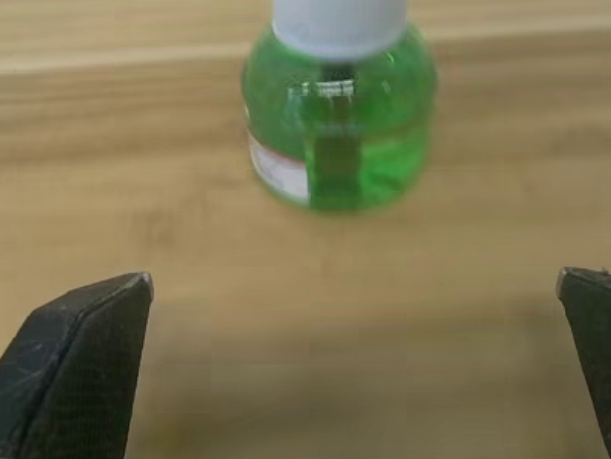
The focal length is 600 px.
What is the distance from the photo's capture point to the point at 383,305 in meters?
0.121

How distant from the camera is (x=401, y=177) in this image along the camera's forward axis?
0.144 meters

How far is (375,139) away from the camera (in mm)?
132

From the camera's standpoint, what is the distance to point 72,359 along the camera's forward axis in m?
0.069

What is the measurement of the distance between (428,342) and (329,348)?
19 millimetres

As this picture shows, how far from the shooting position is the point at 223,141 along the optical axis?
0.159m

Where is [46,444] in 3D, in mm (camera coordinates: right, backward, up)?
(-27, -63, -23)

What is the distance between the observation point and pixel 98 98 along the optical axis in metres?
0.177

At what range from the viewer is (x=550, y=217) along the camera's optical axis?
0.135 m

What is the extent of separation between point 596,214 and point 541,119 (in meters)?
0.035

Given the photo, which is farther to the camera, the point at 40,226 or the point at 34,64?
the point at 34,64

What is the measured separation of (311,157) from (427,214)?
0.097ft

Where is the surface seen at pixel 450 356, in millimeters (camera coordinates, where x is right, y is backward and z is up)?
(26, -109, -23)

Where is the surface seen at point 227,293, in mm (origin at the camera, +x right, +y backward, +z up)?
(-16, -125, -13)

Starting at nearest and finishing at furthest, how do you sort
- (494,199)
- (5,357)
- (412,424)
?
(5,357)
(412,424)
(494,199)

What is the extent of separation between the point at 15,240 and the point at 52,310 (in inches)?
2.73

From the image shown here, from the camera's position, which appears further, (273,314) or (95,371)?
(273,314)

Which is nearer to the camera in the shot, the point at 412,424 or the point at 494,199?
the point at 412,424

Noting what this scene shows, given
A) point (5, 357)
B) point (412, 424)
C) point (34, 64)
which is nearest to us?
point (5, 357)

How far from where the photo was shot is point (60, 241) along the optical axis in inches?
5.38

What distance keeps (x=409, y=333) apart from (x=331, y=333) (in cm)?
1.5

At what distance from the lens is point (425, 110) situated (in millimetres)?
140

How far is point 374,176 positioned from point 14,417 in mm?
96
